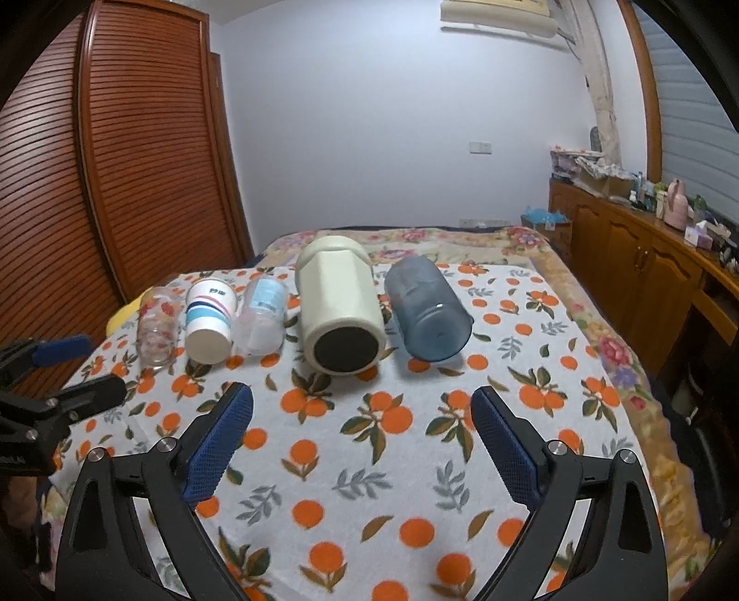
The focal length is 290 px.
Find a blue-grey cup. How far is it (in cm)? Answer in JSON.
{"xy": [427, 308], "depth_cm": 23.2}
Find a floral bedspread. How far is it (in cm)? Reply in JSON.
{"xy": [462, 241], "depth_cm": 123.5}
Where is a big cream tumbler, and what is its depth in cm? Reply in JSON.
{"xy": [340, 305], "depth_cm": 22.3}
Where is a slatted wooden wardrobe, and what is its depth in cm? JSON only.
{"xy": [139, 162], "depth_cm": 66.6}
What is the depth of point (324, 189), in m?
2.09
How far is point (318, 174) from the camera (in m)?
2.03
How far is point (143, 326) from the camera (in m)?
0.26
